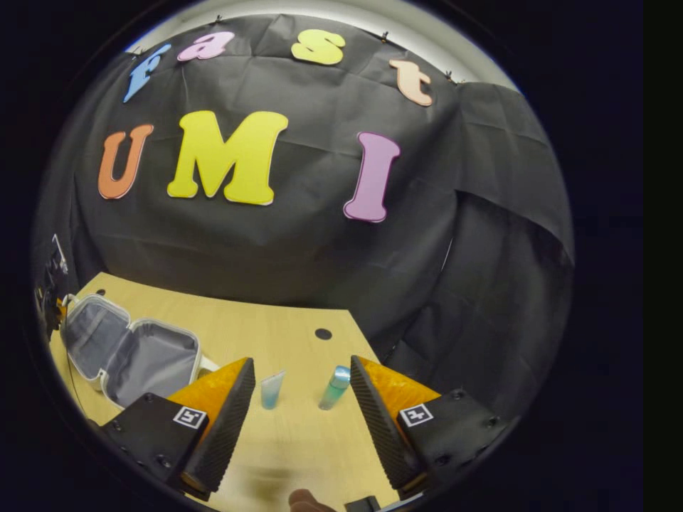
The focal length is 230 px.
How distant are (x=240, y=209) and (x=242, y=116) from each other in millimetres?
342

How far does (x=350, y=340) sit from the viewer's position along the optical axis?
703mm

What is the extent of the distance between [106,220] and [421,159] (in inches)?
45.22

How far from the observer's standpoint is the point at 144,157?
48.6cm

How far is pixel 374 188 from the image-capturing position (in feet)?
2.33

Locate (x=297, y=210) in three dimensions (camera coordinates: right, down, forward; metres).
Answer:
(-0.123, -0.153, 0.668)

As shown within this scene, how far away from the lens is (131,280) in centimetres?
58.1

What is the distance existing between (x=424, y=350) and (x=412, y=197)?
0.78 m

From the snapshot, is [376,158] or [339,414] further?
[376,158]

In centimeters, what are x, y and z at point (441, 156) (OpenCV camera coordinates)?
(41.8, -45.3, 80.3)

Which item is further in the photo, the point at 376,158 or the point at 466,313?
the point at 466,313

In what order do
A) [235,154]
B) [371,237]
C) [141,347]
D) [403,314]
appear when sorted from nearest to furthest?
[141,347] < [235,154] < [371,237] < [403,314]

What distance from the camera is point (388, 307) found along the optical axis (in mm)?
957

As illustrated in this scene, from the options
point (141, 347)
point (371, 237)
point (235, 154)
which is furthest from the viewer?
point (371, 237)

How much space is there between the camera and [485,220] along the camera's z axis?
2.703 ft

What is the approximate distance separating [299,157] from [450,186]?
24.55 inches

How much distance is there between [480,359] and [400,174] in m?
0.87

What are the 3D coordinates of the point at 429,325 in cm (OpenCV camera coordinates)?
(42.6, 35.0, 100.1)

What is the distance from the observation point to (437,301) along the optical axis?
0.98m

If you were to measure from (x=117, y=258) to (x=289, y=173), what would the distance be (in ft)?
2.27

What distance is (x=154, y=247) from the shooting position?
58.6 centimetres

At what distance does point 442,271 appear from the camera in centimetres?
97.8

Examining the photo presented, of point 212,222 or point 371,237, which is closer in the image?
point 212,222
